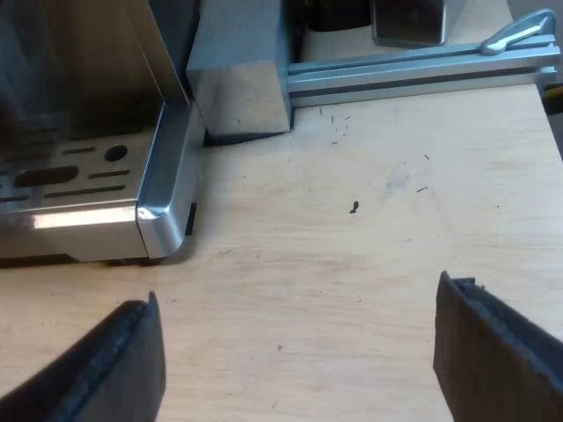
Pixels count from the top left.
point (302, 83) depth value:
50.0 cm.
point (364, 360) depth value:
35.3 cm.
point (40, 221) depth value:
40.8 cm.
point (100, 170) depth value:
43.4 cm.
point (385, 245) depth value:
40.9 cm.
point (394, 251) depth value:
40.4 cm.
